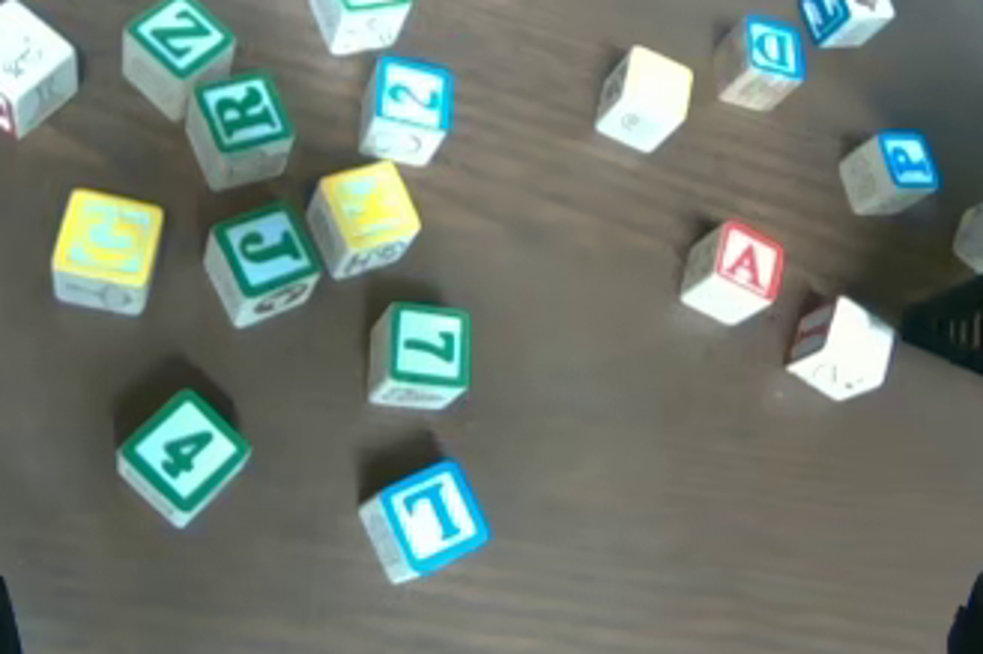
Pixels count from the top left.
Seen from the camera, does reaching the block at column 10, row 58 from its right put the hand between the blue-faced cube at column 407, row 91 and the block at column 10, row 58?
yes
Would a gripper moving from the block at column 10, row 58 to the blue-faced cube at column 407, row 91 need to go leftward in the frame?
no
